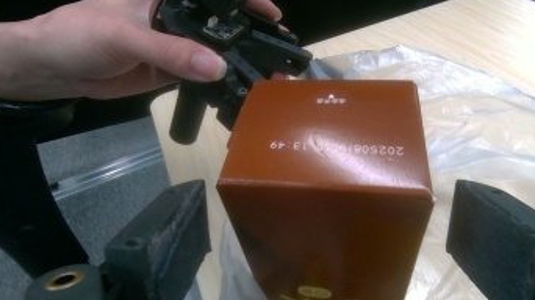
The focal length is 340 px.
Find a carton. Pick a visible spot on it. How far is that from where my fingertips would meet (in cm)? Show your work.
Where the fingertips would meet: at (323, 196), depth ≈ 11.2 cm
Carton: at (329, 153), depth ≈ 8.6 cm
Forward = object depth − fingertip depth = 8.6 − 11.2 = -2.6 cm
Right of the fingertips ≈ -0.1 cm
Down from the fingertips ≈ -1.2 cm
Distance = √(forward² + right² + down²) = √((-2.6)² + (-0.1)² + (-1.2)²) = 2.9 cm
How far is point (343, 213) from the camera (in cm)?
8.5
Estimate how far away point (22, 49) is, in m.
0.217
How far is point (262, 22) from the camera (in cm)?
25.0
